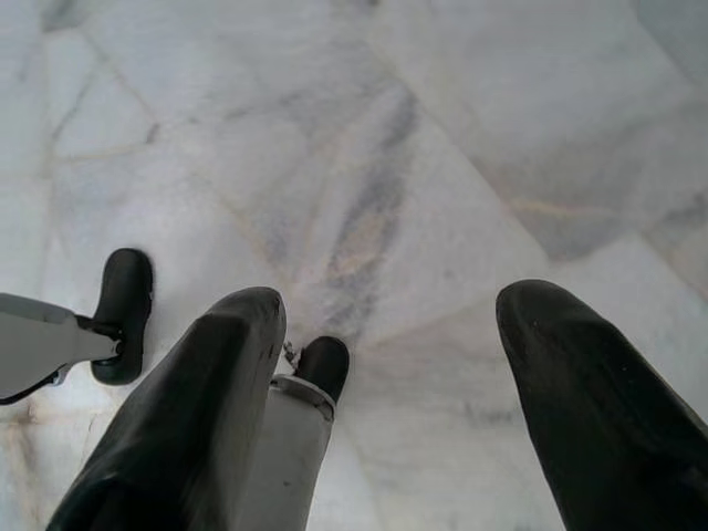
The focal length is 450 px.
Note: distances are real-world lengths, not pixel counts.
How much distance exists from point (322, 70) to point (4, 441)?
2.361ft

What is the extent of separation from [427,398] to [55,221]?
609mm

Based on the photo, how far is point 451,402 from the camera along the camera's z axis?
64.3cm

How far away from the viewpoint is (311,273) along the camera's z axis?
2.139 ft

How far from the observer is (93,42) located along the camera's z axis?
2.183 ft

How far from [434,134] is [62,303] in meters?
0.604

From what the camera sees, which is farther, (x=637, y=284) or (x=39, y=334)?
(x=637, y=284)

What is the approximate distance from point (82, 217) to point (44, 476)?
384 mm

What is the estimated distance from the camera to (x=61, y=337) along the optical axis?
0.475 metres

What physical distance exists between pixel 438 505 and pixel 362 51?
67.3 cm

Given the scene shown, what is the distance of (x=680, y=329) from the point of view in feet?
2.109

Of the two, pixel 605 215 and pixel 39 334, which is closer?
pixel 39 334

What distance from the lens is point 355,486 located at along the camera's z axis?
647mm

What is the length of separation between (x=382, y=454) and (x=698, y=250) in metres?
0.547

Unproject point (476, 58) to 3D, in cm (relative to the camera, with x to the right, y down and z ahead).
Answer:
(18.1, -30.4, 65.6)

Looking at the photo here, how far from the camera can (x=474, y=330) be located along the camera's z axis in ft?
2.114

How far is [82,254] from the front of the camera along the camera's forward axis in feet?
2.161

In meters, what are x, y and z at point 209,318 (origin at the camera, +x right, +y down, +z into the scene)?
(-0.028, 0.011, 0.087)

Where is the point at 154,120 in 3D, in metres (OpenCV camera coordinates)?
(-0.299, -0.214, 0.661)

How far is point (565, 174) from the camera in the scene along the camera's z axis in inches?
25.55
